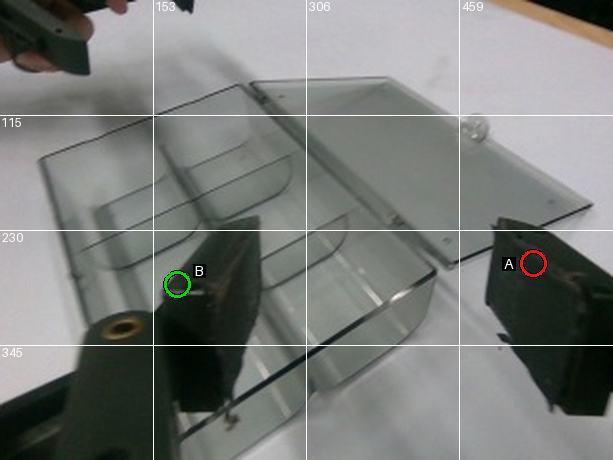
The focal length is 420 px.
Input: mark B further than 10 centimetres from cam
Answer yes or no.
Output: No
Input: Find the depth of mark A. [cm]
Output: 7.9 centimetres
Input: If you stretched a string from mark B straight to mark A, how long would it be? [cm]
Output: 6.7 centimetres
